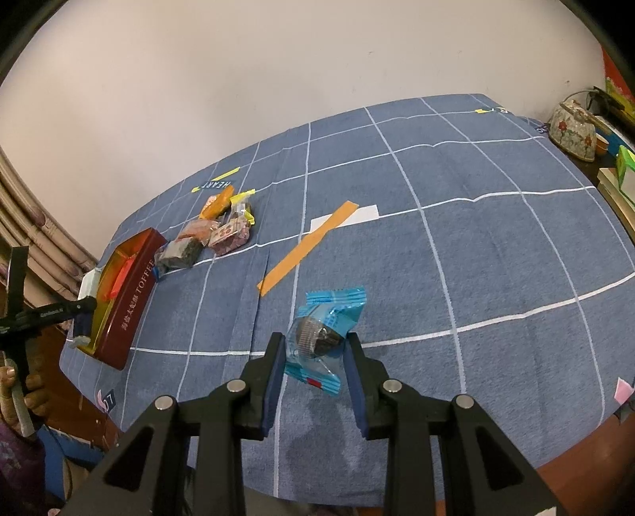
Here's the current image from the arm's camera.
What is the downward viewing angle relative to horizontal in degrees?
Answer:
46
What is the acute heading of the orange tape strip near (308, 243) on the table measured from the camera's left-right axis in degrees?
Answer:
41
